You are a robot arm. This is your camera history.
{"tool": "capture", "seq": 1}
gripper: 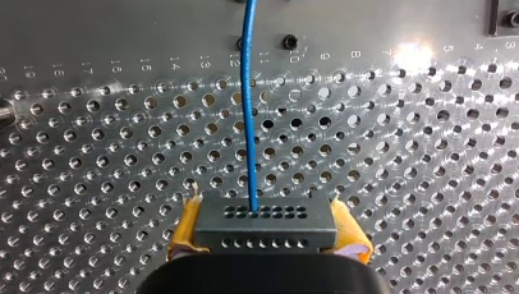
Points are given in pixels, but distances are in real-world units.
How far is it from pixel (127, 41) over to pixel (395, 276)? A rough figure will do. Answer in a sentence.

The real-world distance between pixel (127, 41) and pixel (395, 276) is approximately 26 cm.

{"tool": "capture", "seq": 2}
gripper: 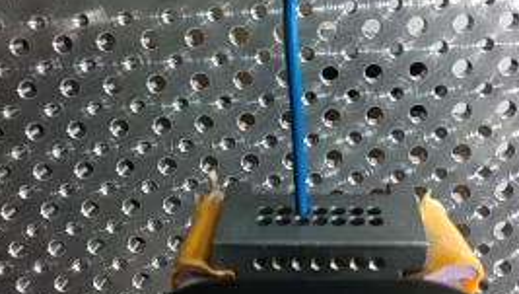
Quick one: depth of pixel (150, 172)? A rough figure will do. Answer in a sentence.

Pixel (150, 172) appears at a camera distance of 29 cm.

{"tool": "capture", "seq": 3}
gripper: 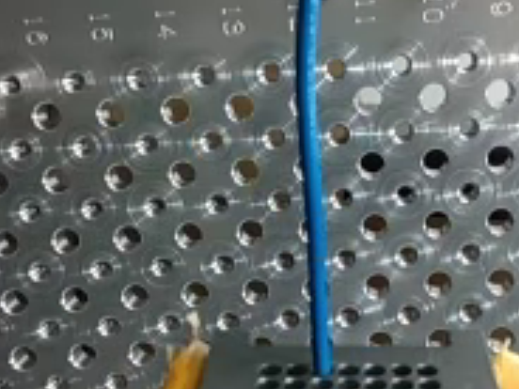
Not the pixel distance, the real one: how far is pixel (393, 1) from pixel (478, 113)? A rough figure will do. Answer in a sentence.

The real-world distance between pixel (393, 1) and pixel (478, 113) is approximately 4 cm.

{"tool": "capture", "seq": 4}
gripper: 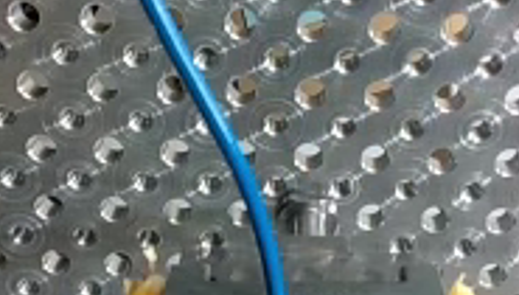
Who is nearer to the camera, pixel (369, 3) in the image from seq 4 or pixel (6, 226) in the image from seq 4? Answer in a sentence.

Of the two, pixel (369, 3) in the image from seq 4 and pixel (6, 226) in the image from seq 4, the one nearest the camera is pixel (369, 3) in the image from seq 4.

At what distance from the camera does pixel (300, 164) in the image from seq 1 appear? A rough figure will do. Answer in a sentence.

From where the picture was taken, pixel (300, 164) in the image from seq 1 is about 28 cm away.

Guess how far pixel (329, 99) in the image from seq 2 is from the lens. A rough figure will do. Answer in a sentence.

The image puts pixel (329, 99) in the image from seq 2 at a depth of 27 cm.

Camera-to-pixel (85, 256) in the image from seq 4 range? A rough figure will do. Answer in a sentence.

Seen from the camera, pixel (85, 256) in the image from seq 4 lies at a depth of 27 cm.

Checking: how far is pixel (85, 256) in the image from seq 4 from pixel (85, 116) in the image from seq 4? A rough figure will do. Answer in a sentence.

A string stretched from pixel (85, 256) in the image from seq 4 to pixel (85, 116) in the image from seq 4 would measure 5 cm.

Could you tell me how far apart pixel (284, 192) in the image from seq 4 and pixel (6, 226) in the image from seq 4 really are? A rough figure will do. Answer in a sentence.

Measured in 3D, the distance from pixel (284, 192) in the image from seq 4 to pixel (6, 226) in the image from seq 4 is 9 cm.

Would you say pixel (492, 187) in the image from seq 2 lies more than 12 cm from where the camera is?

yes

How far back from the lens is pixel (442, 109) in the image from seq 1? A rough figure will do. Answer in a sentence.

Pixel (442, 109) in the image from seq 1 has a depth from the camera of 27 cm.

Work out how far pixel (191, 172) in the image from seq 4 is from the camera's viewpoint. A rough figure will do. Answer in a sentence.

Seen from the camera, pixel (191, 172) in the image from seq 4 lies at a depth of 26 cm.

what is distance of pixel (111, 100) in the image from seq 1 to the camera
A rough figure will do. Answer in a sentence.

Pixel (111, 100) in the image from seq 1 sits 27 cm from the camera.

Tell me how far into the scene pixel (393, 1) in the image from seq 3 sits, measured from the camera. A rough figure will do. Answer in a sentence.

The z-distance from the camera to pixel (393, 1) in the image from seq 3 is 25 cm.

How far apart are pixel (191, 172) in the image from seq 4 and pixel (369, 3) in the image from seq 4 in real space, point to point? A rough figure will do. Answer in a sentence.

Measured point to point, pixel (191, 172) in the image from seq 4 and pixel (369, 3) in the image from seq 4 are 7 cm apart.

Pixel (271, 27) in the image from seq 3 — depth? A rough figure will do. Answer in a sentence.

The image puts pixel (271, 27) in the image from seq 3 at a depth of 26 cm.

